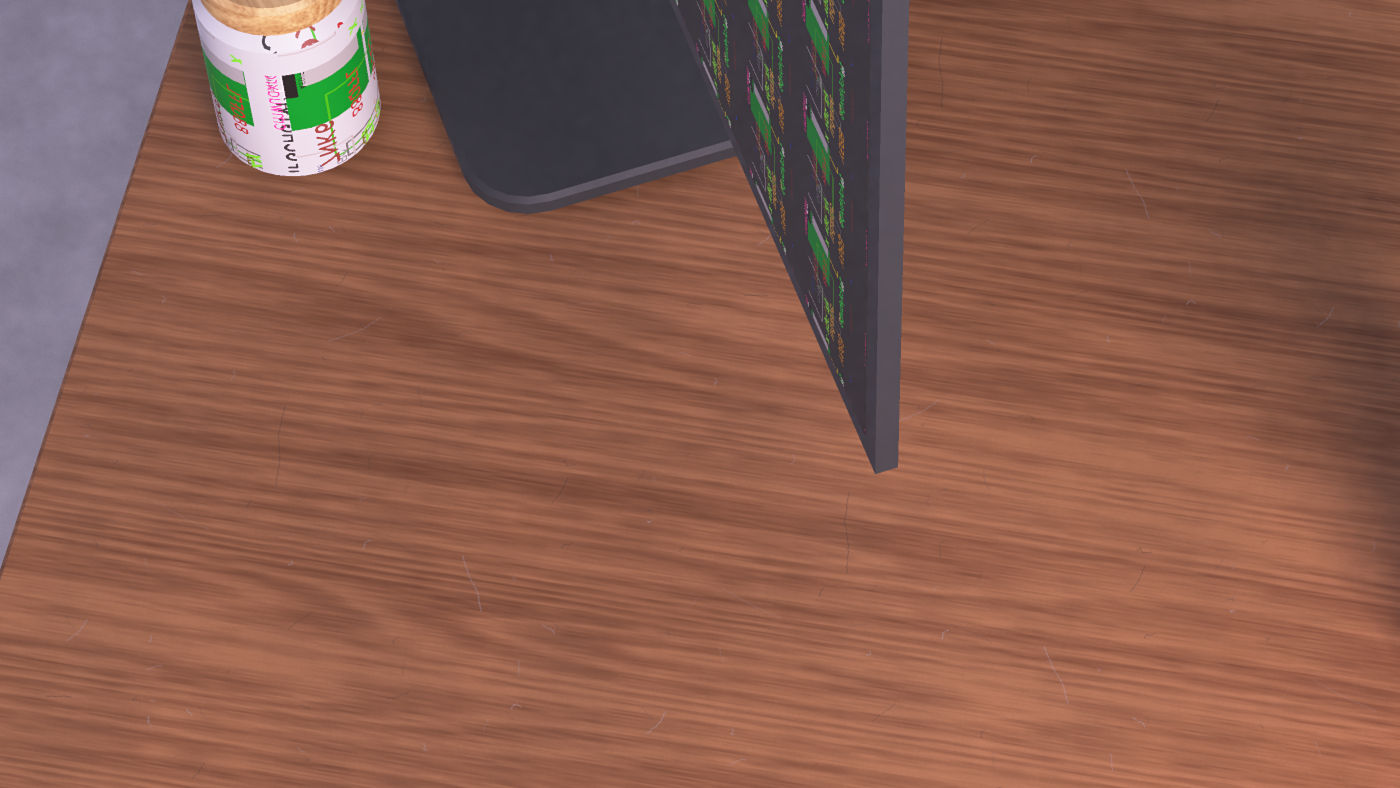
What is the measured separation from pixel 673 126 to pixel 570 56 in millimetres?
51

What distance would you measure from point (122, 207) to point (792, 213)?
288 mm

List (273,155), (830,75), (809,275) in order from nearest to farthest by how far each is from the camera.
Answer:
1. (830,75)
2. (809,275)
3. (273,155)

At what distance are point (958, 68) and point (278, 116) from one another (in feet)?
0.835

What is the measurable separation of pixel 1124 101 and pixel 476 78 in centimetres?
24.0

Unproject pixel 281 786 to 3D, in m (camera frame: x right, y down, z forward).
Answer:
(-0.140, 0.131, 1.378)

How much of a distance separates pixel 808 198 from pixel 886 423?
0.252 feet

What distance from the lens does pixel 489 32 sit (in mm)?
1535

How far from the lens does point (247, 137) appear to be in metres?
1.494

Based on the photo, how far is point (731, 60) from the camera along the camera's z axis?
1.377 meters

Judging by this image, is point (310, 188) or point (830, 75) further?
point (310, 188)

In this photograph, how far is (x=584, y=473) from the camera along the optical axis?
1.441 metres

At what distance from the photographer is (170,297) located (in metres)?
1.486

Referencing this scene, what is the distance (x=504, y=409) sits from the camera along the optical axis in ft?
4.778

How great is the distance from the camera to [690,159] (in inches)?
59.19

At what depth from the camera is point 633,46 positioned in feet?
5.019

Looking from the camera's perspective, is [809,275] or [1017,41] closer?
[809,275]

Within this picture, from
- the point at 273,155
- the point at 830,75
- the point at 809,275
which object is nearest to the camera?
the point at 830,75

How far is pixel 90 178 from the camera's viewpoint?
262.5cm

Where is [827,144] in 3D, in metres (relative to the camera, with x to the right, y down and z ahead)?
(0.039, -0.077, 1.266)

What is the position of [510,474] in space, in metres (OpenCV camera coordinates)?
(-0.066, 0.028, 1.442)

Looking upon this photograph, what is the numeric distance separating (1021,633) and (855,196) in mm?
217
